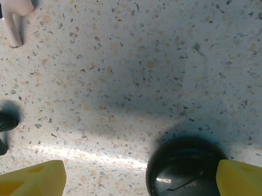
Between the spot at (x=259, y=8) and the spot at (x=43, y=93), the object deeper in the scene is the spot at (x=43, y=93).
From the spot at (x=48, y=20) to the round black case located at (x=186, y=181) it is 12 cm.
Depth-wise, of the spot at (x=128, y=193) and the round black case located at (x=186, y=181), the nearer is the round black case located at (x=186, y=181).
The vector from the spot at (x=114, y=157) to the spot at (x=99, y=70) has a length of 6 cm.
The range from the camera to the spot at (x=99, y=70) is 11 cm.
Measured from the camera, the spot at (x=114, y=157) is 12 cm away.
